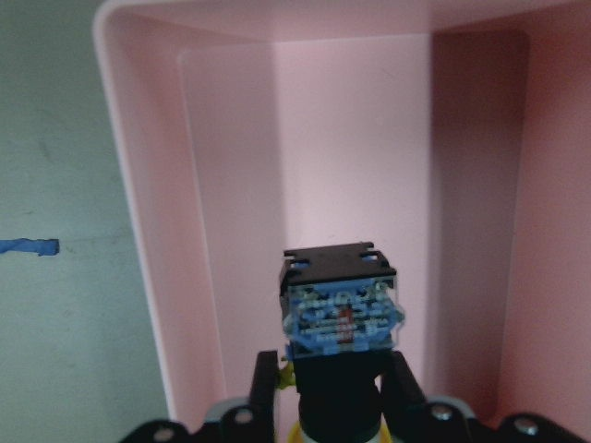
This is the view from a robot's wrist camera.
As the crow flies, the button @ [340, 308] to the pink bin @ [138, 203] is 0.11 m.
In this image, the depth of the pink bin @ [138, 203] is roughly 0.19 m.
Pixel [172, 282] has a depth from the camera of 0.23 m.
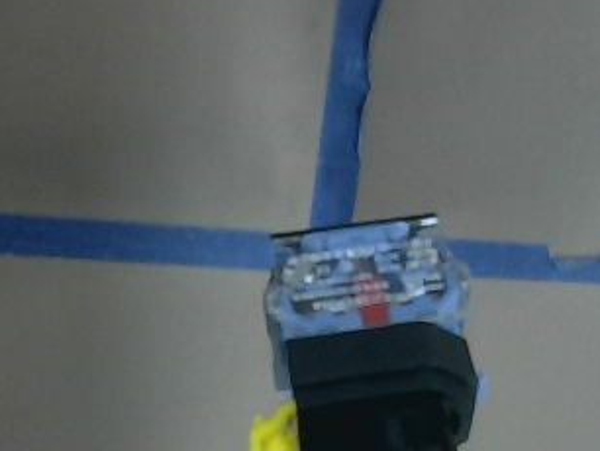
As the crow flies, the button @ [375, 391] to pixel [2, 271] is 0.10 m.
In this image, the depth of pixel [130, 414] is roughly 0.23 m.
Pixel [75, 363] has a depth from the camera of 0.22 m.
